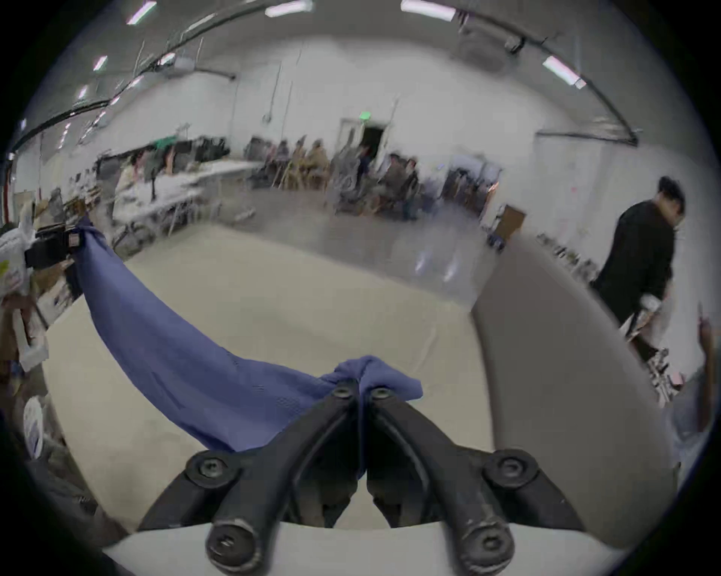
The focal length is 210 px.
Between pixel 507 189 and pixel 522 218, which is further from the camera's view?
pixel 507 189

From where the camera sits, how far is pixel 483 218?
599.0 cm

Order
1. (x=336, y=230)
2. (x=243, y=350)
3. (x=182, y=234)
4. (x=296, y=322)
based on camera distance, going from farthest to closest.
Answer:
1. (x=336, y=230)
2. (x=182, y=234)
3. (x=296, y=322)
4. (x=243, y=350)

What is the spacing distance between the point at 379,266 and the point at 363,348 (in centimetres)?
180.9

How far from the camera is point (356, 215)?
149.58 inches

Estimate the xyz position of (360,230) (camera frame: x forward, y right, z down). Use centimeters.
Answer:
(326.0, 0.6, -91.2)

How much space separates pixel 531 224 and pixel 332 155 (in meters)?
7.09

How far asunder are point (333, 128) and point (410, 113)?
238.6 centimetres

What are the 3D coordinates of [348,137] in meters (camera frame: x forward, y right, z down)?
(5.490, -0.357, -4.648)

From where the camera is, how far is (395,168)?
348.8 centimetres

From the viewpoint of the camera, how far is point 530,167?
15.081 feet

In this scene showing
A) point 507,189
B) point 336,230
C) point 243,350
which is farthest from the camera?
point 507,189

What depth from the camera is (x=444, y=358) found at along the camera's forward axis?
0.79m

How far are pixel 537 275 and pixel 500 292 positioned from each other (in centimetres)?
24.9

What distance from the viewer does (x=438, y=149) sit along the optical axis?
5.20 meters

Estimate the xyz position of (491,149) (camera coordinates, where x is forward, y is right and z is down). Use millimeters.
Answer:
(4744, 3967, -4185)

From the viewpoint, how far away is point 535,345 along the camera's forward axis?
1.694 feet

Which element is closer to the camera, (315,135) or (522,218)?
(522,218)

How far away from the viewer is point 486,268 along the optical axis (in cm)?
338.7

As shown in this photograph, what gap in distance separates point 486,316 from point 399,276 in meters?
1.57

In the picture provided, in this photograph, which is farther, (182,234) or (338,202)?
(338,202)

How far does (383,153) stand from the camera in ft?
18.46

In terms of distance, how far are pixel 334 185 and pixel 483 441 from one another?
12.162ft
